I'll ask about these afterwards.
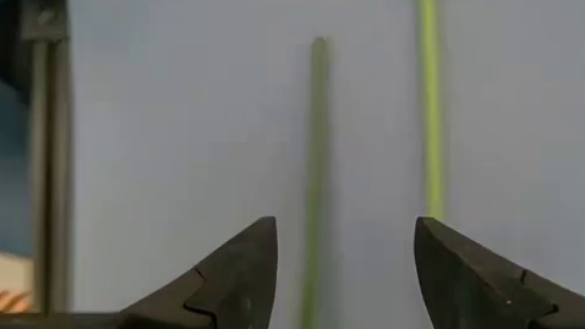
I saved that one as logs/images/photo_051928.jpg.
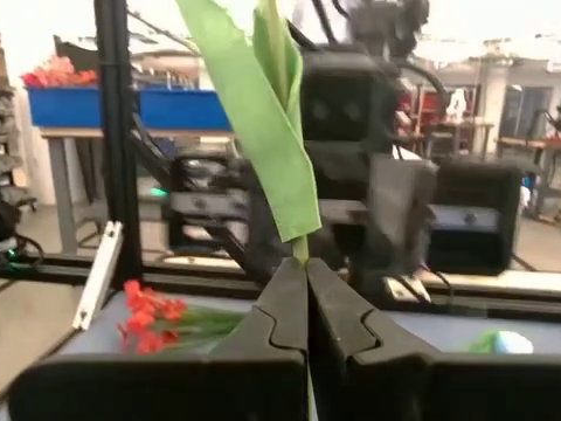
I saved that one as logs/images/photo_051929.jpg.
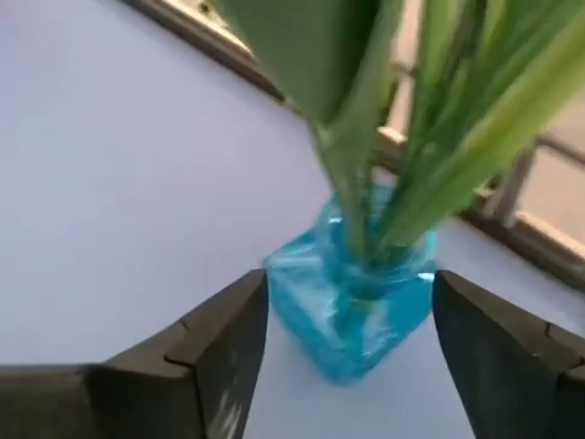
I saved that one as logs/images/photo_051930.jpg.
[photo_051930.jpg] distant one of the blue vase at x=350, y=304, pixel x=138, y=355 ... blue vase at x=350, y=304
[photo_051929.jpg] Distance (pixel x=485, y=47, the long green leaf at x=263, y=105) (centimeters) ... 464.0
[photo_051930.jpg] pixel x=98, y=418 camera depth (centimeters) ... 3.7
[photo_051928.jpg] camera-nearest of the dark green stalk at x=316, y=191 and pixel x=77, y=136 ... dark green stalk at x=316, y=191
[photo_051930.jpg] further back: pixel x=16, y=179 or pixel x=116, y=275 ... pixel x=16, y=179
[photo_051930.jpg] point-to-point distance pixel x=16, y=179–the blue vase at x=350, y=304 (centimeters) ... 28.1
